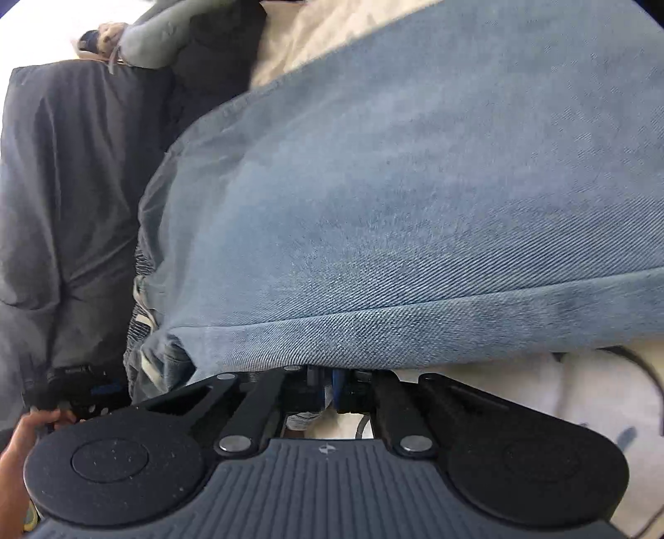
Find the distance between the cream cover seen at (581, 398) and the camera. I need it in centimeters. Answer: roughly 8.6 cm
what depth is the point at (102, 83) at
I need it in centimeters. Answer: roughly 36.3 cm
Is the point at (525, 144) farther from the camera than the point at (130, 224), or is it the other way around? Answer: the point at (130, 224)
I'd like the distance from the camera to the point at (510, 390). I need it in centimeters. Answer: roughly 10.9 cm
I want the one farther from the camera, the point at (573, 159) or the point at (424, 43). Answer: the point at (424, 43)
